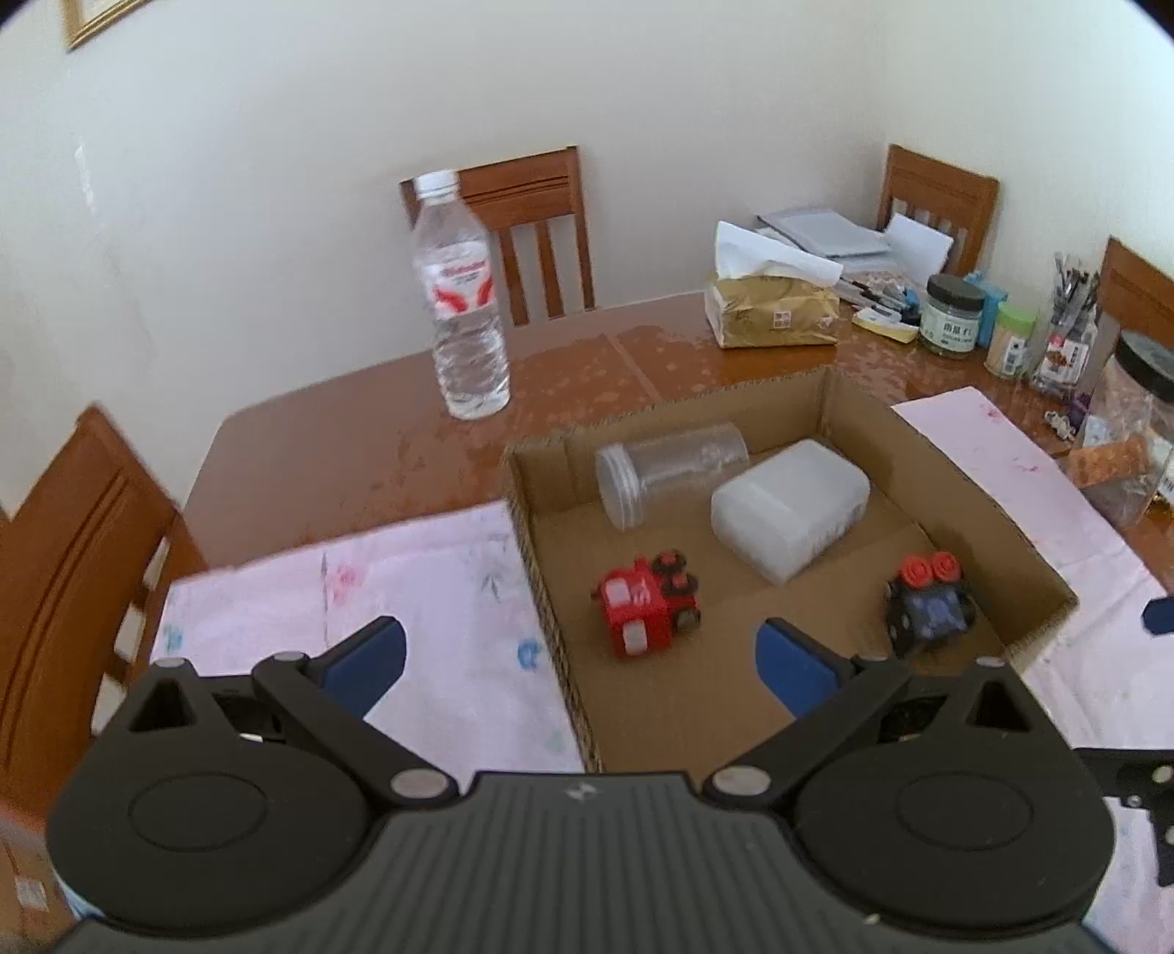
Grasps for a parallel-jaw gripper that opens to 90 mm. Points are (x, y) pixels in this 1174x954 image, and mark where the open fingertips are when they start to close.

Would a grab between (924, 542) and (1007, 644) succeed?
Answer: No

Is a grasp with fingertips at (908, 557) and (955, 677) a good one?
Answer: Yes

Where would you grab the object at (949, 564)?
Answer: [[875, 575], [978, 651]]

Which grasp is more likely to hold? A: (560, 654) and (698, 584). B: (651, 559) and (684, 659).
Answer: B

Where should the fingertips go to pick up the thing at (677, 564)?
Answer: [[585, 625], [711, 595]]

